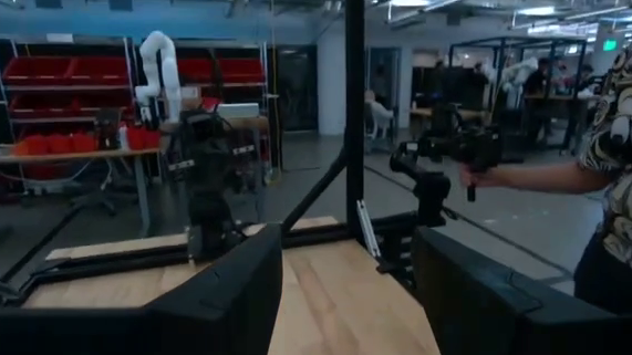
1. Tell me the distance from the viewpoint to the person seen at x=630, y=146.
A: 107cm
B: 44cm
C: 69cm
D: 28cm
C
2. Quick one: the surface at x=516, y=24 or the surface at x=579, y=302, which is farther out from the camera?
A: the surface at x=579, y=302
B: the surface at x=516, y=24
B
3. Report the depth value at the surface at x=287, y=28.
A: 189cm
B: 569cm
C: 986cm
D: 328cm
B
